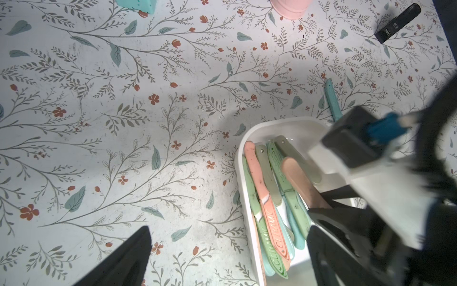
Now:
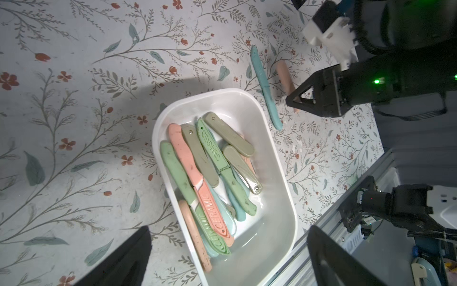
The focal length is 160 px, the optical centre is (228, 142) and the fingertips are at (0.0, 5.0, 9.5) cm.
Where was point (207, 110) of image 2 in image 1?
[279, 134]
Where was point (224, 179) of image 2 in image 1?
[286, 201]
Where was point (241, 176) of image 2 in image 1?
[304, 203]
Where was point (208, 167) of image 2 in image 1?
[273, 186]
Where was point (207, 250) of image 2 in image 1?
[264, 265]
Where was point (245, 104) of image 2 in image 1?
[316, 132]
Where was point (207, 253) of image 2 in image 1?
[264, 268]
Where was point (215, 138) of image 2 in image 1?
[282, 160]
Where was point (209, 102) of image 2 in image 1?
[281, 127]
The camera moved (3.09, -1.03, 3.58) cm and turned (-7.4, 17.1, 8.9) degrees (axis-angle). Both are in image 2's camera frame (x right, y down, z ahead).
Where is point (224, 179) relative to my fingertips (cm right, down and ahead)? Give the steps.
In image 1: (286, 201)
Lens distortion: small
Without the rotation = (286, 201) rotated by (7.4, -17.1, -8.9) degrees = (241, 170)
Disparity in x = 241 - 224 = 17 px
Pixels from centre = 241 - 228 = 13 px
Depth = (focal length * move right - pixels from centre * move ahead) / disparity = (160 * 3.09 - 13 * 3.58) / 17 = (494.4 - 46.54) / 17 = 447.86 / 17 = 26.3 cm
Right of the camera ≈ -0.6 cm
Down from the camera ≈ 5.8 cm
Offset = (right, down, depth) - fingertips = (-0.6, 5.8, 26.3) - (0.0, 5.0, 9.5) = (-0.6, 0.8, 16.8) cm
Is that point where the fingertips would close? no
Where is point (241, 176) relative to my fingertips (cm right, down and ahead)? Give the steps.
In image 1: (304, 203)
Lens distortion: small
Without the rotation = (304, 203) rotated by (7.4, -17.1, -8.9) degrees = (256, 169)
Disparity in x = 256 - 241 = 15 px
Pixels from centre = 256 - 228 = 28 px
Depth = (focal length * move right - pixels from centre * move ahead) / disparity = (160 * 3.09 - 28 * 3.58) / 15 = (494.4 - 100.24) / 15 = 394.16 / 15 = 26.3 cm
Right of the camera ≈ 2.2 cm
Down from the camera ≈ 5.3 cm
Offset = (right, down, depth) - fingertips = (2.2, 5.3, 26.3) - (0.0, 5.0, 9.5) = (2.2, 0.3, 16.8) cm
Is that point where the fingertips would close? no
